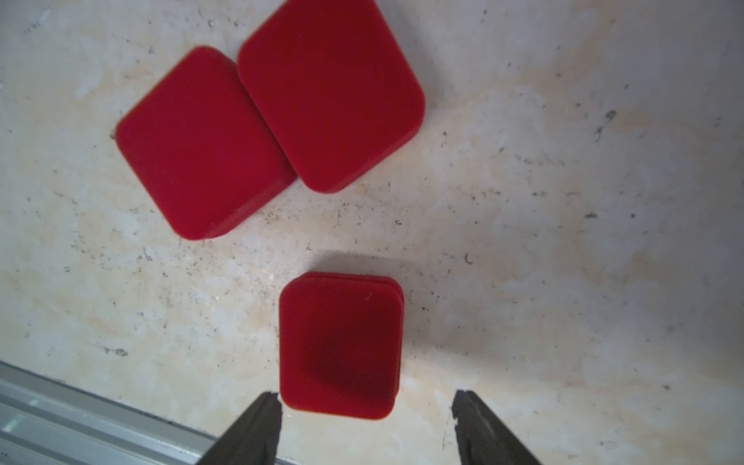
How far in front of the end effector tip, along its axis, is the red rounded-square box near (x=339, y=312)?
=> About 2.1 centimeters.
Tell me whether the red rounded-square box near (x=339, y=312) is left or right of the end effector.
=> Easy: left.
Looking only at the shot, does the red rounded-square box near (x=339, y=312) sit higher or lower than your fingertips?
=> In the shot, the red rounded-square box near (x=339, y=312) appears higher than the fingertips.
